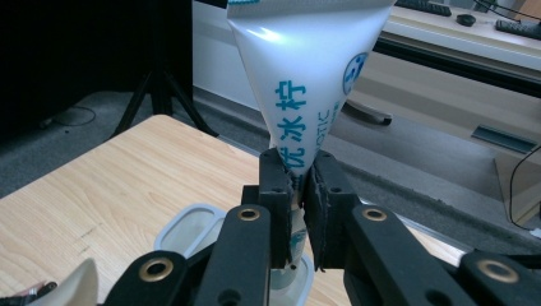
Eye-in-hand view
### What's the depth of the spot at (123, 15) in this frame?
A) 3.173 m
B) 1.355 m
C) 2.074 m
B

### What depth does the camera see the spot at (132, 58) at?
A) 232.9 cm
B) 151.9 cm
B

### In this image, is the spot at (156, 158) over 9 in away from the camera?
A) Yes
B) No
A

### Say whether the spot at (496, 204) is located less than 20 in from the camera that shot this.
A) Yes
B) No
B

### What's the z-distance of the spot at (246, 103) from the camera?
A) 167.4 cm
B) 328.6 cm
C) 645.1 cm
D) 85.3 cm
A

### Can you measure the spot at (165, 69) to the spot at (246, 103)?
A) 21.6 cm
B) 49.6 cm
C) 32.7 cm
B

